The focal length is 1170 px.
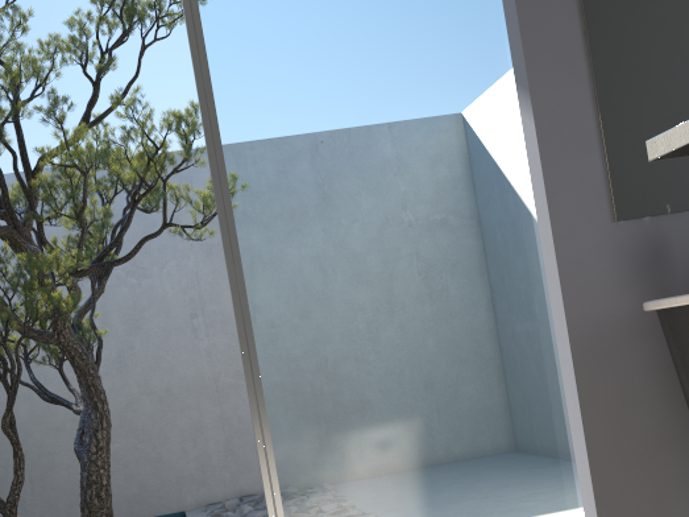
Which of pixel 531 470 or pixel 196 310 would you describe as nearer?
pixel 531 470

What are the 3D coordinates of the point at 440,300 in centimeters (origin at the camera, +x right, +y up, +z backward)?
(27, -12, -332)

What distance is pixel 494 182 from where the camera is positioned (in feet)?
11.1

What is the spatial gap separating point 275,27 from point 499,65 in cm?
65

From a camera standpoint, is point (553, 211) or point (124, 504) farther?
point (124, 504)

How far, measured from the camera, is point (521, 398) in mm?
3331

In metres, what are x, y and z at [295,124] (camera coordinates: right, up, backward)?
(-0.14, 0.37, -3.31)

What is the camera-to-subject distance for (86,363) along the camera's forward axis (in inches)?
238

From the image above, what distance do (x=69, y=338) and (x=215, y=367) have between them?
305 cm

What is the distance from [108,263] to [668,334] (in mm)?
3155

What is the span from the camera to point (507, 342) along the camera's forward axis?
3342 millimetres

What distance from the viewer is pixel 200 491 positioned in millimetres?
8877

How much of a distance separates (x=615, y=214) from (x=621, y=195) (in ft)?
0.18

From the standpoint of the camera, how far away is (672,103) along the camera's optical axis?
11.1ft

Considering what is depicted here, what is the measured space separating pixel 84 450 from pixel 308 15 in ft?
10.8

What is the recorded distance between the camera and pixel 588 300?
3.28 m

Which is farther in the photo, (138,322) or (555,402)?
(138,322)

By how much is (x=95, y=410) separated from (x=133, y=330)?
2.98 metres

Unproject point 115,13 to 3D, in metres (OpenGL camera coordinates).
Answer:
(-1.07, 1.13, -5.58)

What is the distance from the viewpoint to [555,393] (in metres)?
3.35

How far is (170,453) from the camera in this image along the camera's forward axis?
29.1 feet
